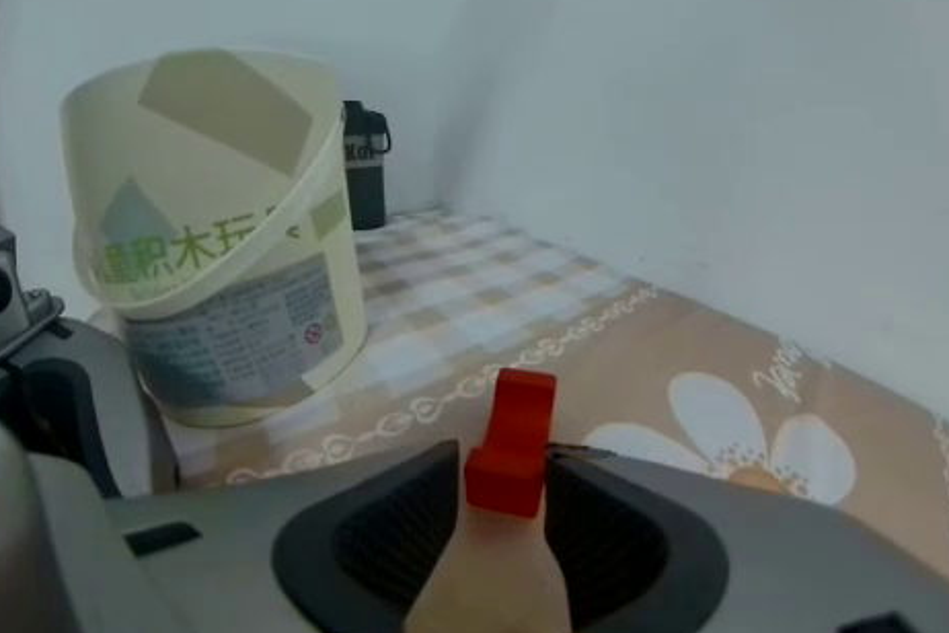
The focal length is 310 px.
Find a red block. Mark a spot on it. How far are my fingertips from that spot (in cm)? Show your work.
Where the fingertips would meet: at (481, 436), depth ≈ 10.7 cm
Red block: at (512, 428), depth ≈ 12.9 cm
Ahead = object depth - fingertip depth = 12.9 - 10.7 = 2.2 cm
Right of the fingertips ≈ 1.2 cm
Down from the fingertips ≈ 0.8 cm
Straight-line distance = sqrt(ahead^2 + right^2 + down^2) = sqrt(2.2^2 + 1.2^2 + 0.8^2) = 2.6 cm
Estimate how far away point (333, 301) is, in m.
0.176
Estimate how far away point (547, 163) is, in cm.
42.5
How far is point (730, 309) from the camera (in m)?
0.276
